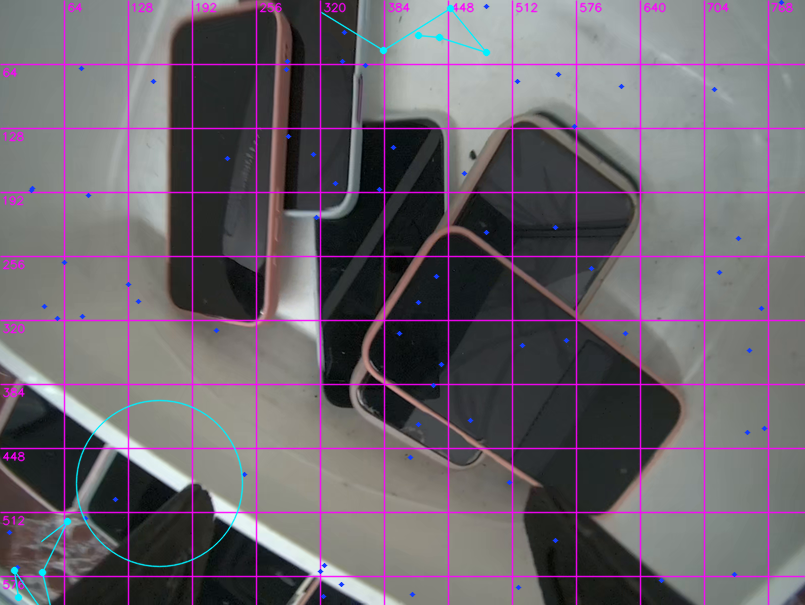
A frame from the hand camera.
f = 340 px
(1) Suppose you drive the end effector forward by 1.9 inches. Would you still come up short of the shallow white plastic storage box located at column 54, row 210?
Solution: Yes.
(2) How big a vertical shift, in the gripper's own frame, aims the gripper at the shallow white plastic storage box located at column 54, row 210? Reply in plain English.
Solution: In the tool frame, the up-or-down offset from the tool line to the shallow white plastic storage box located at column 54, row 210 is 2.0 inches up.
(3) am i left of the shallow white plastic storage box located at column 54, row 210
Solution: No.
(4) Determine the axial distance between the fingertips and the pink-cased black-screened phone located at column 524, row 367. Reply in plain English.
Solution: Along the tool axis, the pink-cased black-screened phone located at column 524, row 367 sits beyond the tool tip by 2.6 inches.
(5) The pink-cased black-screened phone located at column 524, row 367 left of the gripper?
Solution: No.
